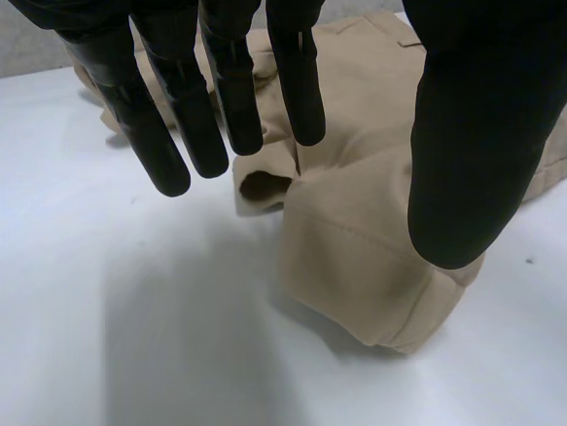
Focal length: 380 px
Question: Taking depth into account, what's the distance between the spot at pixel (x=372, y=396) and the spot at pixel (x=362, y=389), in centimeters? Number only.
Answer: 0.8

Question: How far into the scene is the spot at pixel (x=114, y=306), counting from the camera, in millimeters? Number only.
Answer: 304

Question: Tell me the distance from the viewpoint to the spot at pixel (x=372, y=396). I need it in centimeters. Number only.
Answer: 24.3

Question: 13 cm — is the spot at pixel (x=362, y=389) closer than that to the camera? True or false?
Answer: false

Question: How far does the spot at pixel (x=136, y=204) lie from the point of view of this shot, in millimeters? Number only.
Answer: 389

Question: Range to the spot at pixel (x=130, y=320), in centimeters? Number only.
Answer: 29.5

